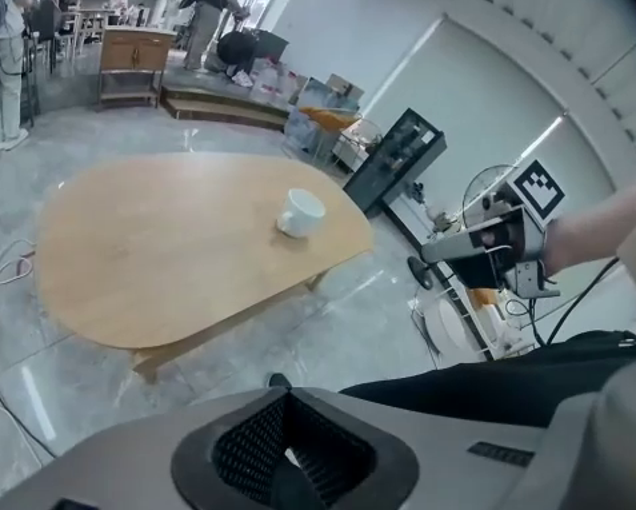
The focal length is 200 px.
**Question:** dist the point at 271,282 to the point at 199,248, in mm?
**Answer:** 170 mm.

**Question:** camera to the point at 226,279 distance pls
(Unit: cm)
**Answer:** 36.8 cm.

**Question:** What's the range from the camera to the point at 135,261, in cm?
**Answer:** 28.0 cm.

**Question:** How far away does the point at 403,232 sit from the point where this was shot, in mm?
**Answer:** 2710 mm.

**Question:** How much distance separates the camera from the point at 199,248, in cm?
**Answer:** 37.3 cm.

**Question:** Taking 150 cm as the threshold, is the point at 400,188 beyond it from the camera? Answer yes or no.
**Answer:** Yes.

